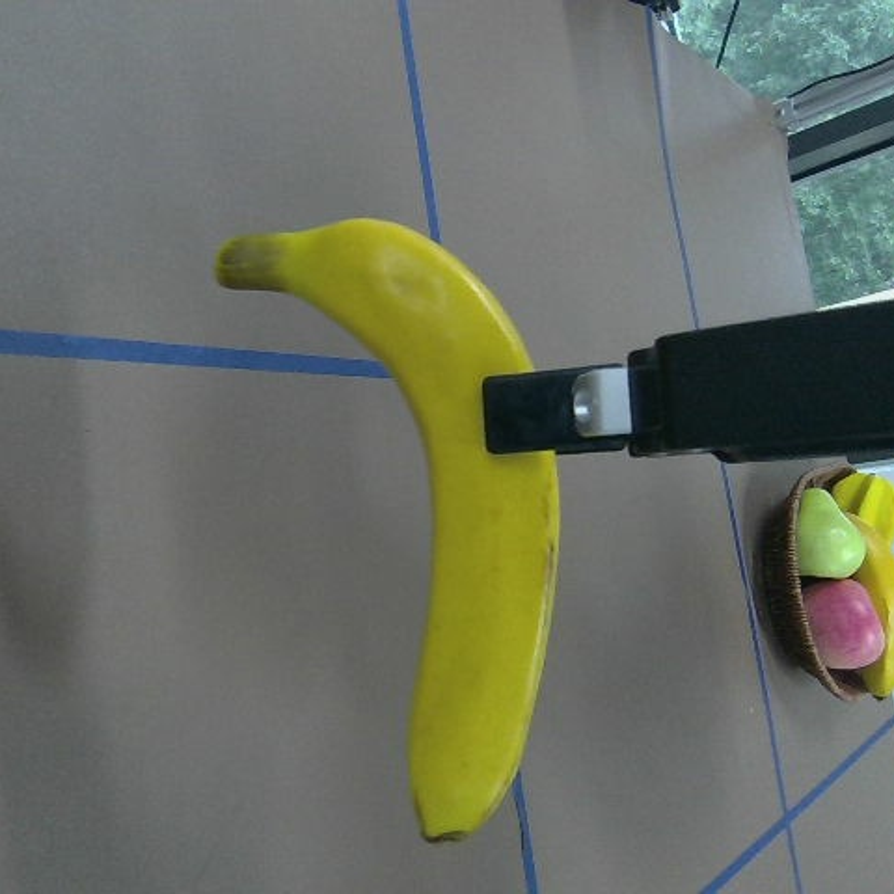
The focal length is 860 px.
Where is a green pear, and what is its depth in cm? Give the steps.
Location: (831, 548)
Edges: (831, 496), (831, 578)
Apparent size = 578 − 496 = 82 px
True size ≈ 8.0 cm
Distance = focal length × true size / apparent size = 860 × 8.0 / 82 = 83.9 cm
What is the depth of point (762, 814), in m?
0.756
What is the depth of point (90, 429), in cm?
36.8
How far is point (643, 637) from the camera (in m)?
0.662
